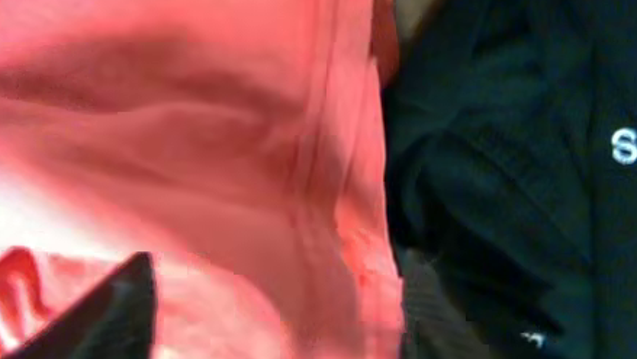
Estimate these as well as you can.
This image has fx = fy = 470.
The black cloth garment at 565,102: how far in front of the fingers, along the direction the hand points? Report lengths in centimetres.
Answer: 7.7 centimetres.
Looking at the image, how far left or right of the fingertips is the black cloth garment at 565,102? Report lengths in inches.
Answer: Right 3.9 inches.
